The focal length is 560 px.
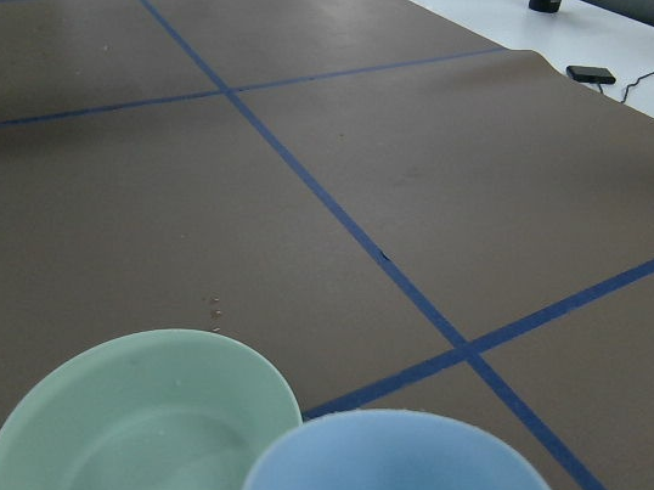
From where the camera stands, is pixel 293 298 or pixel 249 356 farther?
pixel 293 298

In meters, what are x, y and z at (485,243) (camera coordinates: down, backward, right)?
(-0.001, -0.426, 0.121)

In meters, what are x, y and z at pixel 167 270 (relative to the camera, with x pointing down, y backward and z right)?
(0.017, -0.381, -0.108)

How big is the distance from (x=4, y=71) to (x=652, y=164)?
700 millimetres

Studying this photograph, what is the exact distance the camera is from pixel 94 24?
787 millimetres

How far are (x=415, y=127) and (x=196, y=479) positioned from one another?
429 millimetres

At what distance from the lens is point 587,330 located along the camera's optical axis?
35.7 cm

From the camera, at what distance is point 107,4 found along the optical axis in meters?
0.86

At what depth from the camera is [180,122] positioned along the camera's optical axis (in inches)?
22.06

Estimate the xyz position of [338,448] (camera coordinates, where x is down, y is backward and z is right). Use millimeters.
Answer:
(69, -189, 4)

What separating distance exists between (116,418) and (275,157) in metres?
0.30

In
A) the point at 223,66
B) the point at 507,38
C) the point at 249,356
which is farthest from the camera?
the point at 507,38

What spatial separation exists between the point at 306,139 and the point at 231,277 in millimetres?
216

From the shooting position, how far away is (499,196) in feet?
1.58

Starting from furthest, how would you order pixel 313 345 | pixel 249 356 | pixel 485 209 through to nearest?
pixel 485 209 > pixel 313 345 > pixel 249 356

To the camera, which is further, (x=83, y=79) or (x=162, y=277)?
(x=83, y=79)

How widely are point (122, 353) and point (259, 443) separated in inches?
3.05

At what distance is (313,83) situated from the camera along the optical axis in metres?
0.66

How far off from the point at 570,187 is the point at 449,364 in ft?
0.85

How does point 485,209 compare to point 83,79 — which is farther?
point 83,79

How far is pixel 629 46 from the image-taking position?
3.421 feet

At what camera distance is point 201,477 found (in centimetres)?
25.8

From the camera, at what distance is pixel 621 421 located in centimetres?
30.1
